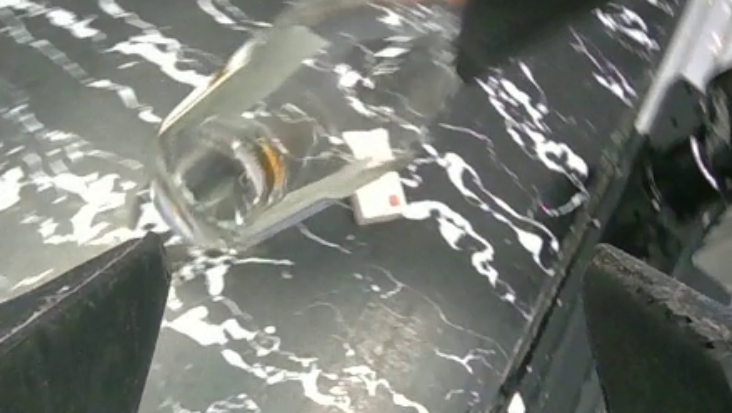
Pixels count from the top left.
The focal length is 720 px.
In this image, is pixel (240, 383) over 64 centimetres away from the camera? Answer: No
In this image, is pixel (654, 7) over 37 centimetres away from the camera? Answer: Yes
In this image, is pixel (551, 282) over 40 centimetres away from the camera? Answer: Yes
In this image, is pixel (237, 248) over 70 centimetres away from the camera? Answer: No
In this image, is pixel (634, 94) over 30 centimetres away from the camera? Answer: Yes
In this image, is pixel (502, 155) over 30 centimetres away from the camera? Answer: Yes
